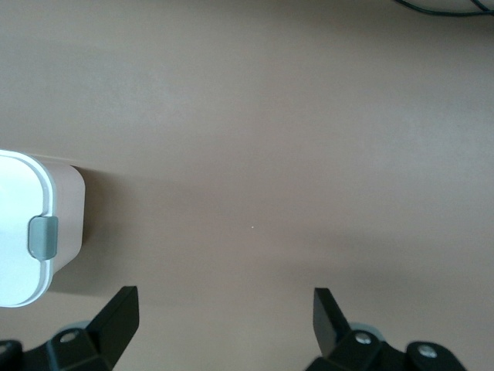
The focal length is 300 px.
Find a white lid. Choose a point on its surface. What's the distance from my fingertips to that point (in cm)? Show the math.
Where the fingertips would meet: pixel (229, 295), depth ≈ 16.4 cm
White lid: pixel (28, 223), depth ≈ 43.0 cm
Forward = object depth - fingertip depth = 43.0 - 16.4 = 26.6 cm
Right of the fingertips ≈ -31.0 cm
Down from the fingertips ≈ -0.6 cm
Straight-line distance = √(forward² + right² + down²) = √(26.6² + (-31.0)² + (-0.6)²) = 40.9 cm
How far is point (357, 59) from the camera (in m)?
0.550
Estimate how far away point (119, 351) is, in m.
0.127
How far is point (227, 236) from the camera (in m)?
0.587
